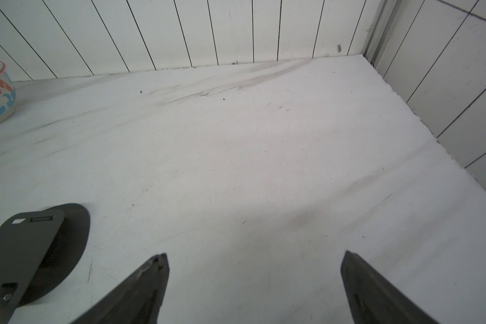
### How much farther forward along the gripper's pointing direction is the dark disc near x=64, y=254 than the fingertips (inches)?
Roughly 1.9 inches ahead of the tips.

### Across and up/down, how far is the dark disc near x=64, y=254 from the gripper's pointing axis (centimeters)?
Go 17.1 centimeters to the left and 5.5 centimeters down.

